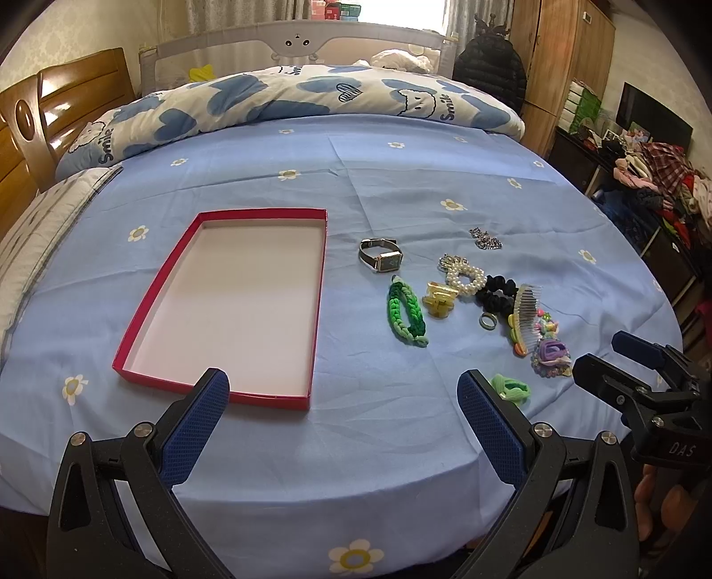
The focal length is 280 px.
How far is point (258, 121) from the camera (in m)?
0.764
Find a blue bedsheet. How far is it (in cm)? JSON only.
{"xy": [384, 471], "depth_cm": 18.6}
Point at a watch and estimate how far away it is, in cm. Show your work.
Position in the image: (384, 262)
Endpoints: (358, 255), (402, 255)
Span in the image = 402 - 358 = 44 px
Actual span ~ 5.8 cm
Depth = focal length * actual span / span in the image = 280 * 5.8 / 44 = 36.9 cm
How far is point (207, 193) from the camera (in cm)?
46.9
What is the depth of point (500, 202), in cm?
51.7
